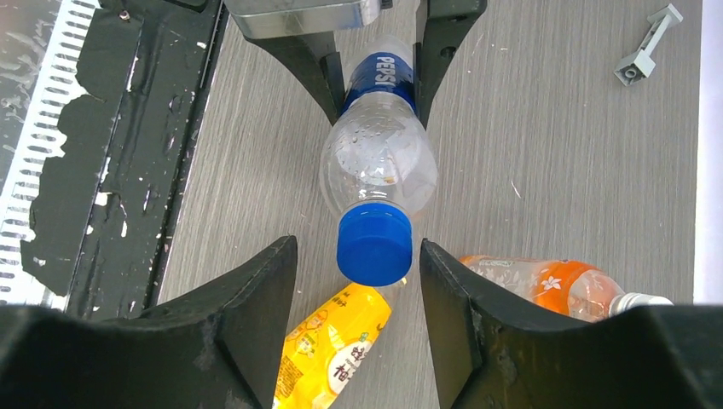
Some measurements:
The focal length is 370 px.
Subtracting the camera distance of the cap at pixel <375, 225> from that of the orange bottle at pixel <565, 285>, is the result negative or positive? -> positive
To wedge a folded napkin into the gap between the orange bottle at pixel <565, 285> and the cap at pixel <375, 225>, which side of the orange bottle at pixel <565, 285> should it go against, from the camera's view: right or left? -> left
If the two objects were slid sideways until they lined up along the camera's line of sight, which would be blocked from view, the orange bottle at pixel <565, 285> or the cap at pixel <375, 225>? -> the orange bottle
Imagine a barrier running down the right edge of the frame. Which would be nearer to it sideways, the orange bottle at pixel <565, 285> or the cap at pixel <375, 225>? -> the orange bottle
